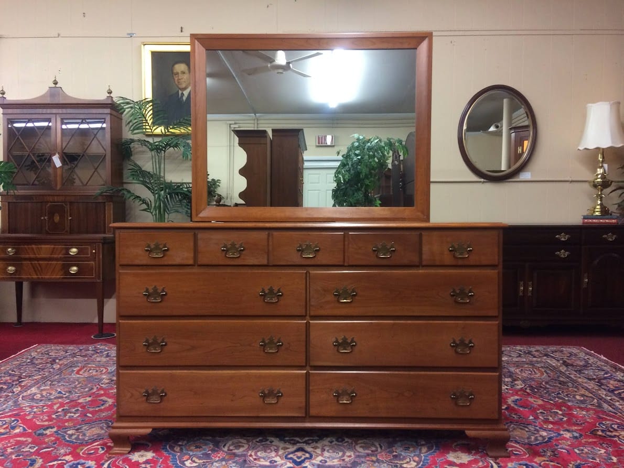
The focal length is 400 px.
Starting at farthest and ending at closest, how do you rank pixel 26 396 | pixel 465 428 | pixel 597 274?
1. pixel 597 274
2. pixel 26 396
3. pixel 465 428

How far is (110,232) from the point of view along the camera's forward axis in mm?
3816

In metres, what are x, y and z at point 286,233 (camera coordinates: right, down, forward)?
(-0.12, 0.00, 1.86)

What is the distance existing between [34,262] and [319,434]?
3039 mm

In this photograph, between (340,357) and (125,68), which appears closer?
(340,357)

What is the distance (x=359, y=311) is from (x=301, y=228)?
466mm

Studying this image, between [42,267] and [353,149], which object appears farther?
[42,267]

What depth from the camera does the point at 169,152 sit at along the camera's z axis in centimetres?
415

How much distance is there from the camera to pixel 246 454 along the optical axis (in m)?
1.87

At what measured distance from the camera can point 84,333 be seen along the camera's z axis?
385cm

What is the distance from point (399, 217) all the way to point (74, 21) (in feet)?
13.5

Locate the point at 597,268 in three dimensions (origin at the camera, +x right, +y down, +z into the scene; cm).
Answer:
(261, 31, 367)

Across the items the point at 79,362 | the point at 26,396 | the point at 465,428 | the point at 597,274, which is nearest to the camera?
the point at 465,428

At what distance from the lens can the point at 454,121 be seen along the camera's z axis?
415cm

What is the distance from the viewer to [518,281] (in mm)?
3691

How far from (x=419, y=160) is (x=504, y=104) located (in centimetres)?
264

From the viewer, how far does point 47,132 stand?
3861mm

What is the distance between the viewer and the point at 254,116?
206 cm

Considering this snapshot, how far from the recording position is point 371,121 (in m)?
2.10

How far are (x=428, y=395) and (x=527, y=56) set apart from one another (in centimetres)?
378

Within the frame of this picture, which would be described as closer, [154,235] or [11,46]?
[154,235]

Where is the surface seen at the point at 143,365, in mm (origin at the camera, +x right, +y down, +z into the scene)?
(-782, 608, 1863)

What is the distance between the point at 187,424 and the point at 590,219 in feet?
12.9
